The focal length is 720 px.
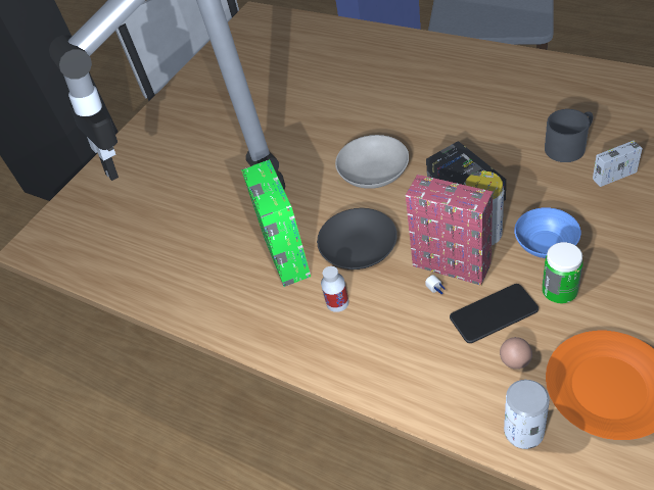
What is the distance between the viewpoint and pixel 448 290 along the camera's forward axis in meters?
1.442

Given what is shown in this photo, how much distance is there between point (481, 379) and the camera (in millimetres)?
1303

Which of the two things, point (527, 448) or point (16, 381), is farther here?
point (16, 381)

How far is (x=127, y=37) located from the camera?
2317 millimetres

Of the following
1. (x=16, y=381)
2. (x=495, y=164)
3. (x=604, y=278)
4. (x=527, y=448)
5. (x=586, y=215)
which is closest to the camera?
(x=527, y=448)

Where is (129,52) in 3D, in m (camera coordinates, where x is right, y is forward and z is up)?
(-0.646, 2.359, 0.629)

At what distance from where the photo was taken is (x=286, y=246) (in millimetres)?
1429

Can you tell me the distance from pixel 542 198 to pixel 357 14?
1.297 metres

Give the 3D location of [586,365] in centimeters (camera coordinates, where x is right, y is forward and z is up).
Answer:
(46.0, 128.3, -21.5)

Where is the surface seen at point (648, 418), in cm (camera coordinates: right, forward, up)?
(53.3, 119.6, -28.7)

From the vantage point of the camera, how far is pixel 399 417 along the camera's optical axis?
1279mm

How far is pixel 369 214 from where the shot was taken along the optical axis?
1.573 m

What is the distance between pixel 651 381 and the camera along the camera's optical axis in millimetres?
1242

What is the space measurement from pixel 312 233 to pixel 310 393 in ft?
1.297

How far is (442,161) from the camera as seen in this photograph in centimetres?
159.0

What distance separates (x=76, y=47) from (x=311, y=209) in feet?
2.065

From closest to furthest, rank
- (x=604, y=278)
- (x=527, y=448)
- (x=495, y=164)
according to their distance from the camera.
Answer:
(x=527, y=448)
(x=604, y=278)
(x=495, y=164)

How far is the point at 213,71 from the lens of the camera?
6.784 feet

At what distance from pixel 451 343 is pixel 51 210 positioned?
104.3 cm

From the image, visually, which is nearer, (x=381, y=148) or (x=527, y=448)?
(x=527, y=448)

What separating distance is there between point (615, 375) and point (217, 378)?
140.2 centimetres

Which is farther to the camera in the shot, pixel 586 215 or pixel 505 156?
pixel 505 156

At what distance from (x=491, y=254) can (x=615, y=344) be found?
0.946 ft
